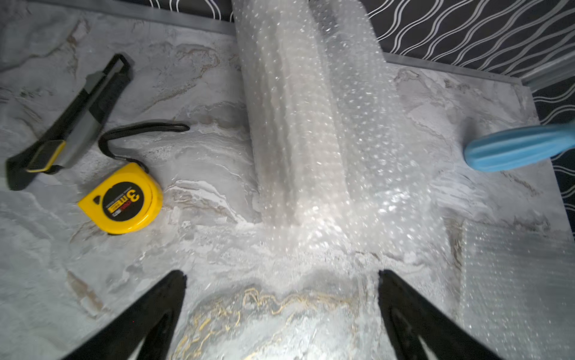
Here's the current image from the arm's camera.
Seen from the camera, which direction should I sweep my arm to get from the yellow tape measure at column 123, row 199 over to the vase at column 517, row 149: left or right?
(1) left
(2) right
(2)
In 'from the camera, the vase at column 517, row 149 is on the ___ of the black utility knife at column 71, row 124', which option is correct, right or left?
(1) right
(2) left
(1)
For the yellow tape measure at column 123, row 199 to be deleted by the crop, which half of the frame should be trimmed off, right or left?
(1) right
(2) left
(2)
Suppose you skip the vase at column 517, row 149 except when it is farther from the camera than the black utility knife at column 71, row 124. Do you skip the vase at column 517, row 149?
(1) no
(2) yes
(1)
